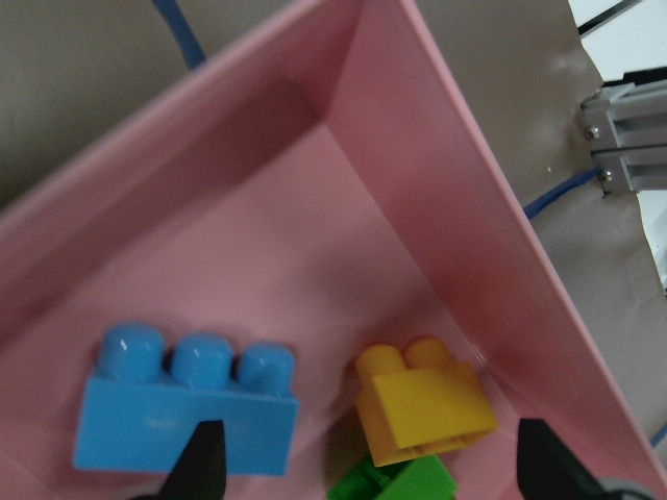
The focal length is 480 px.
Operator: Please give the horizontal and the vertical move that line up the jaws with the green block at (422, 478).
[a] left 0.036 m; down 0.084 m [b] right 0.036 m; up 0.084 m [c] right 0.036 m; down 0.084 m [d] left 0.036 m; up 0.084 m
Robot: [c]
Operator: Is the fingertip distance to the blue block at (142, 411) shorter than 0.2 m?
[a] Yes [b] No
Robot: [a]
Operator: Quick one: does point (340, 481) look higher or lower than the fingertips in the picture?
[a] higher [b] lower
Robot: [b]
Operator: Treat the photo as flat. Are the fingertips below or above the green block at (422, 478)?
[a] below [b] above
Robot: [b]
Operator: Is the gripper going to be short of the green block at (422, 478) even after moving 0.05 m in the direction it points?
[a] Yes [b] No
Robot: [a]
